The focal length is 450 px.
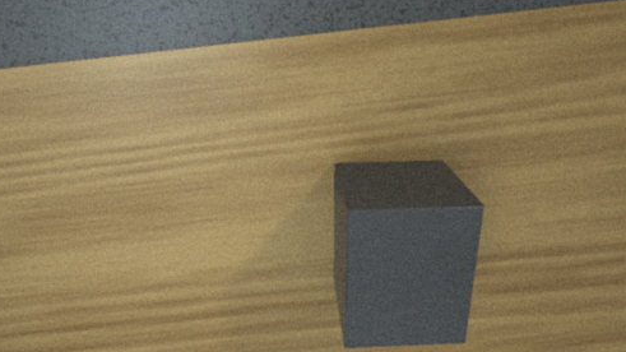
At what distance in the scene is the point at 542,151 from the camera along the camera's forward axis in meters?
0.256

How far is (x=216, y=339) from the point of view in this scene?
11.61 inches

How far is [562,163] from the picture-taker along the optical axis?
10.22 inches

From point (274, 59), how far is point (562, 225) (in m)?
0.199

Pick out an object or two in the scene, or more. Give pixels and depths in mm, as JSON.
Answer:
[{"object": "box", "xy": [403, 253], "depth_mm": 207}]

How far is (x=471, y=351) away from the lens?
0.309m

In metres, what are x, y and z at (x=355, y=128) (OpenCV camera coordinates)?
(0.023, -0.026, 0.245)

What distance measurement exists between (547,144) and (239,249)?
18.8 centimetres

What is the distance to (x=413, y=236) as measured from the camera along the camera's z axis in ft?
0.668

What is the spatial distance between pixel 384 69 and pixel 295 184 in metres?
0.080

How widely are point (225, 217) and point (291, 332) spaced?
0.092m

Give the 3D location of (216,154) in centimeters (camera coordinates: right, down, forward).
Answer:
(-5.3, -1.2, 24.7)

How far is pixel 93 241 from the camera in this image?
26.3 centimetres

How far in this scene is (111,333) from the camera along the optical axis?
0.948 ft

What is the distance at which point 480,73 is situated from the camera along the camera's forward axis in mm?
237
